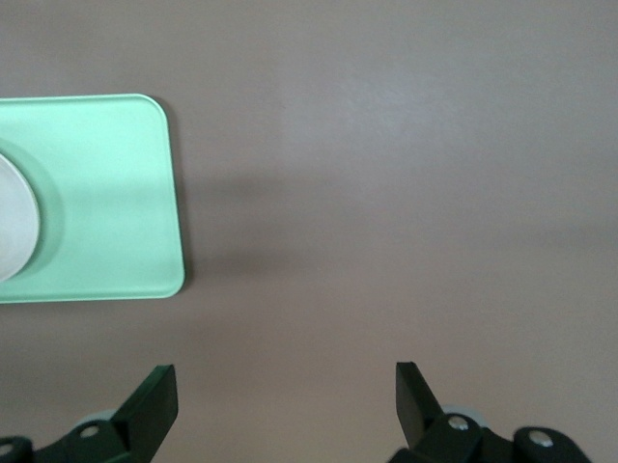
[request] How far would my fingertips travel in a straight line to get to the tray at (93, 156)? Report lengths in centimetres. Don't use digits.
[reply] forty-four centimetres
